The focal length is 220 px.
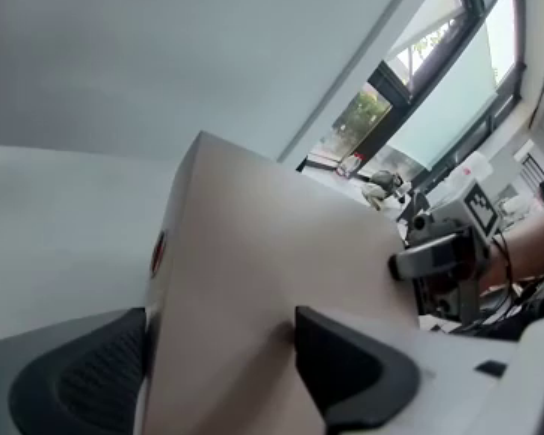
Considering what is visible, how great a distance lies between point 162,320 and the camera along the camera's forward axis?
0.08 metres

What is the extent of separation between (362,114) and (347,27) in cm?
115.8

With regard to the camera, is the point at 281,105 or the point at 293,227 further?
the point at 281,105

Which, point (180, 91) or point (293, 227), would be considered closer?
point (293, 227)

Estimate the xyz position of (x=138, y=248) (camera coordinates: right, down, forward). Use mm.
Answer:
(-152, 39, 231)

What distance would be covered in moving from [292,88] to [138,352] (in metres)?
0.72

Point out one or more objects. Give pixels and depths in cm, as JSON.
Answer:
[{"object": "panel", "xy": [253, 280], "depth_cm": 10.3}]

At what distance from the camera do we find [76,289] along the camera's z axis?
0.544 feet

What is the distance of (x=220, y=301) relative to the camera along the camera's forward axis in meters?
0.09

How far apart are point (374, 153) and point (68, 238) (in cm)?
201.4

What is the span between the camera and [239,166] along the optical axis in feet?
0.39

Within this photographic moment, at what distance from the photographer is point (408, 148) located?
2369mm

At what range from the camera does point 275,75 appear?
56.3 centimetres

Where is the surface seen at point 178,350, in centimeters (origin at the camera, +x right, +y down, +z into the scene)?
(-3.4, 5.2, 7.6)

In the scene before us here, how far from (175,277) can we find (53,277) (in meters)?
0.19

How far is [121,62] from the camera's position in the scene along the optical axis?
350 millimetres

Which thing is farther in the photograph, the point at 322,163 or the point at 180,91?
the point at 322,163

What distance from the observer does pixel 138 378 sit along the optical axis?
0.07 m
